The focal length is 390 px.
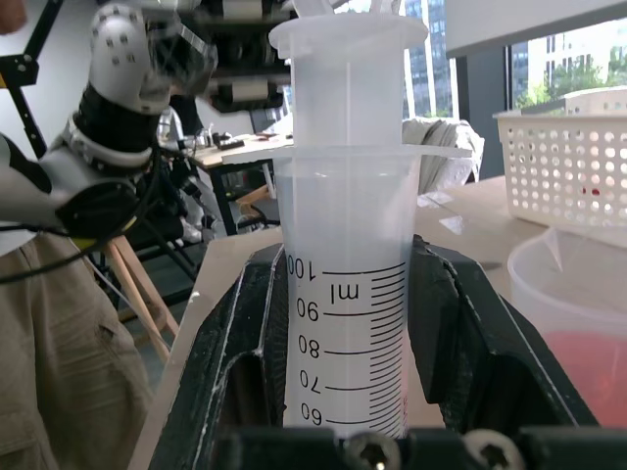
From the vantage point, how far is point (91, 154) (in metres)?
0.297

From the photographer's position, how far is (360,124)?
0.085 meters

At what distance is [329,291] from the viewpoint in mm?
90

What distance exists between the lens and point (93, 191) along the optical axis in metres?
0.312

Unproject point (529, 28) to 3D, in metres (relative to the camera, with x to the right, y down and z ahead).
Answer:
(0.483, -0.452, 0.833)

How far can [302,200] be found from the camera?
3.50 inches

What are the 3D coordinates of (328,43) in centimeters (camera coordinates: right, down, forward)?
(0.5, -4.1, 8.3)

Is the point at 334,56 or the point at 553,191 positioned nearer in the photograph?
the point at 334,56

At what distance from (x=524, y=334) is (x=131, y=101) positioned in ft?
0.946

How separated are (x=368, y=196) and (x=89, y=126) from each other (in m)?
0.278

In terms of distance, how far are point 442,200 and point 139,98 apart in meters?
0.460

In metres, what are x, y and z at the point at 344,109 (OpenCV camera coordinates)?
(0.008, -0.028, 0.085)

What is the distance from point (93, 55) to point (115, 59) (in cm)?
1.7

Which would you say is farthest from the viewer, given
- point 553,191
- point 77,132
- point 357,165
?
point 553,191

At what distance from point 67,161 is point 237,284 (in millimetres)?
293

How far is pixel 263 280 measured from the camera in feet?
0.259

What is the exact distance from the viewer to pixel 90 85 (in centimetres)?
26.8

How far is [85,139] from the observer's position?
11.45 inches

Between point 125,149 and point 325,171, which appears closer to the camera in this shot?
point 325,171

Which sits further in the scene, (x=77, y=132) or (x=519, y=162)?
(x=519, y=162)

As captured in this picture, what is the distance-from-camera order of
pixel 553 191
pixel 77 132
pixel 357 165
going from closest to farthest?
pixel 357 165 → pixel 77 132 → pixel 553 191

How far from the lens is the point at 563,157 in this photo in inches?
15.66
